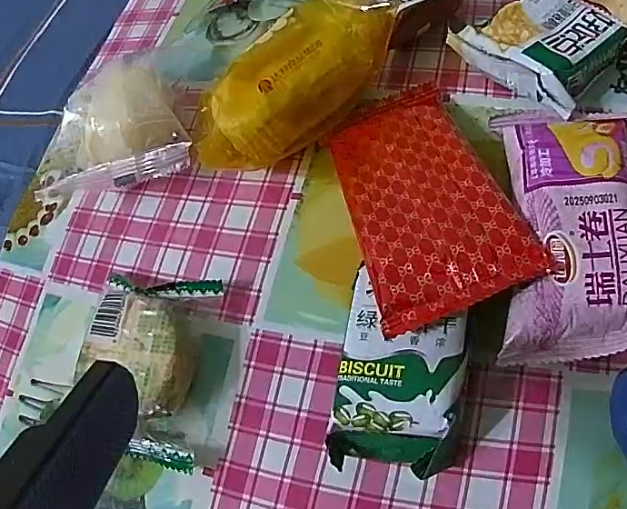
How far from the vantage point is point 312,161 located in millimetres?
253

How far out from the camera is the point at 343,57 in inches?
8.81

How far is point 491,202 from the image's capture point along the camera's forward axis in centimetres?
19.0

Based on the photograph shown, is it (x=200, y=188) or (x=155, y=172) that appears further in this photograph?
(x=200, y=188)

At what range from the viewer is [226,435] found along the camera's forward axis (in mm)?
209

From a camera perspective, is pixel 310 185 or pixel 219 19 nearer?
pixel 310 185

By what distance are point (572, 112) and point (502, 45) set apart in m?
0.041

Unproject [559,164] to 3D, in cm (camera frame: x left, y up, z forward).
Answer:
(-8.8, 3.1, 18.5)

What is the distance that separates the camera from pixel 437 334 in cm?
17.8

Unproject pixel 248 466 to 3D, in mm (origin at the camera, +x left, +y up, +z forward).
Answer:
(26, -80, 201)

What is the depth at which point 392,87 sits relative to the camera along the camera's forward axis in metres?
0.257

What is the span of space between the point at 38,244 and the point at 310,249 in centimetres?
15.4

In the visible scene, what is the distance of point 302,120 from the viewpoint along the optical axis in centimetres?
23.4

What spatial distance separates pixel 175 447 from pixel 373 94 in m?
0.182

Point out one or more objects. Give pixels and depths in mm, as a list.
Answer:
- round biscuit [144,355]: 210 mm

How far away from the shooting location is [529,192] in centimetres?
18.9

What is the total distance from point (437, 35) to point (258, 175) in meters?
0.116
